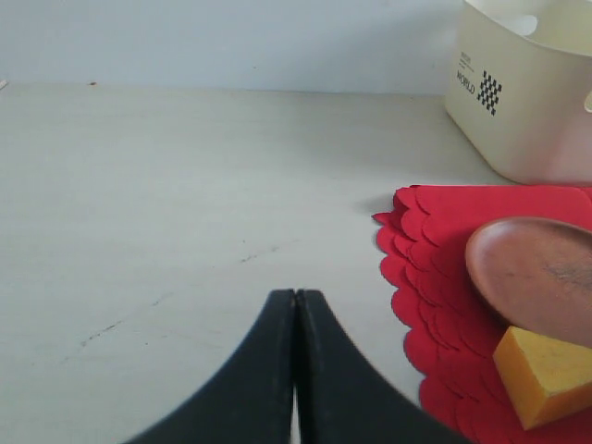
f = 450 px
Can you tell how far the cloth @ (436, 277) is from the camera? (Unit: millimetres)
363 mm

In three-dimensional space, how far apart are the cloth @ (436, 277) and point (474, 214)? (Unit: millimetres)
101 mm

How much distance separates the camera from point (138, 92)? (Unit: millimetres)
656 mm

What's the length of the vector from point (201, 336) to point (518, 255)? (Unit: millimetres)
261 mm

